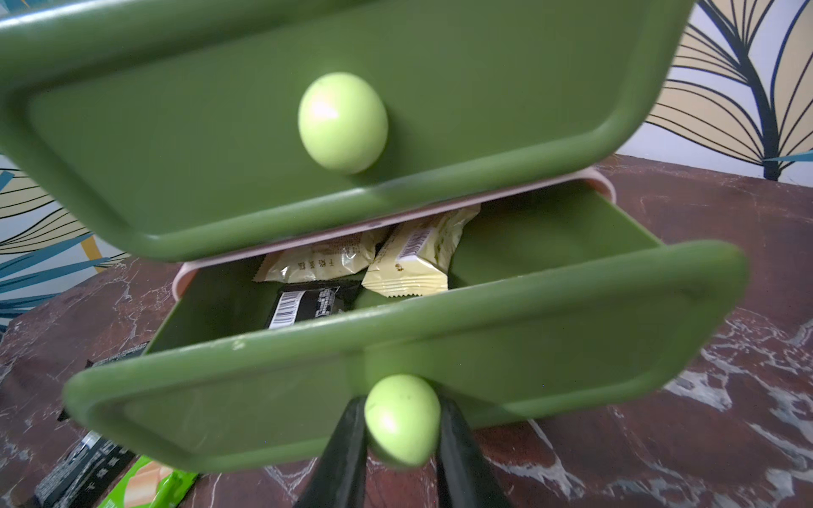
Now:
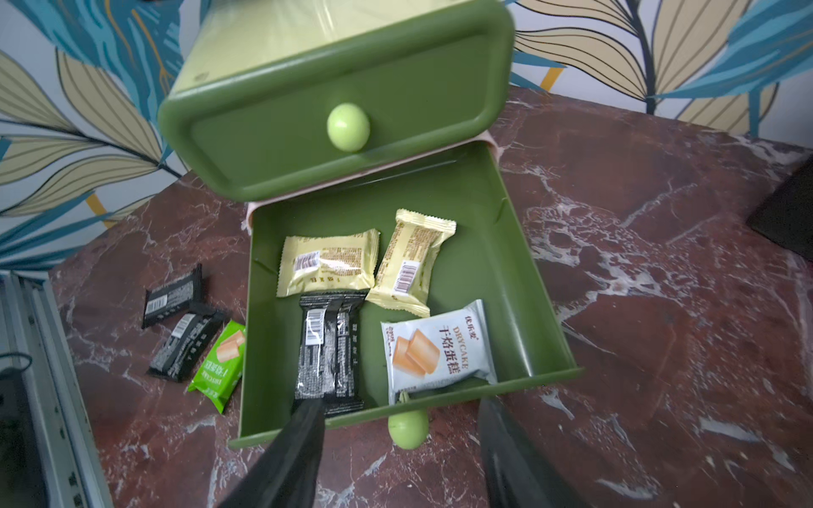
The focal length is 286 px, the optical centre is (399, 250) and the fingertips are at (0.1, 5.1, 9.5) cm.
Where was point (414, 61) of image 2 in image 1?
out of view
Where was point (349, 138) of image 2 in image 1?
[342, 143]
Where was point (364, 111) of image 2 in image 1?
[378, 96]
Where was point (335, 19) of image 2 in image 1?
out of view
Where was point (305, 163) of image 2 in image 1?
[265, 195]
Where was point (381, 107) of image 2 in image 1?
[412, 91]
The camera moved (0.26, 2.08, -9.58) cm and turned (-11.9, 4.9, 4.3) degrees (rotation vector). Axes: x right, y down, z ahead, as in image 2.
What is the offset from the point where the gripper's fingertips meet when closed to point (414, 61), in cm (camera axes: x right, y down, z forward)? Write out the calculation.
Same point in image 1: out of view, so can't triangulate
Depth by eye ≈ 15.6 cm
Right of the camera ≈ 0.8 cm
Down from the camera ≈ -9.6 cm
Offset = (right, down, depth) - fingertips = (0.8, -9.6, 15.6) - (0.1, 5.1, 9.5) = (0.7, -14.7, 6.1) cm
If I closed now, would that point be between the fingertips? no
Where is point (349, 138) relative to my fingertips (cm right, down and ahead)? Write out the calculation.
Same point in image 1: (342, 143)
Lens distortion: small
With the camera's turn undone = (342, 143) rotated by (11.9, -4.9, -4.3) degrees = (297, 71)
Disparity in y = 71 - 138 = -67 px
Pixels from centre = 71 - 250 = -179 px
Depth = (focal length × move down - pixels from centre × move ahead) / disparity = (286 × 2.08 - (-179) × (-9.58)) / (-67) = (594.88 - 1714.82) / (-67) = -1119.94 / (-67) = 16.7 cm
Right of the camera ≈ -3.0 cm
Down from the camera ≈ -6.1 cm
Offset = (right, down, depth) - fingertips = (-3.0, -6.1, 16.7) - (0.1, 5.1, 9.5) = (-3.1, -11.2, 7.2) cm
If I closed now, would that point be between the fingertips? no
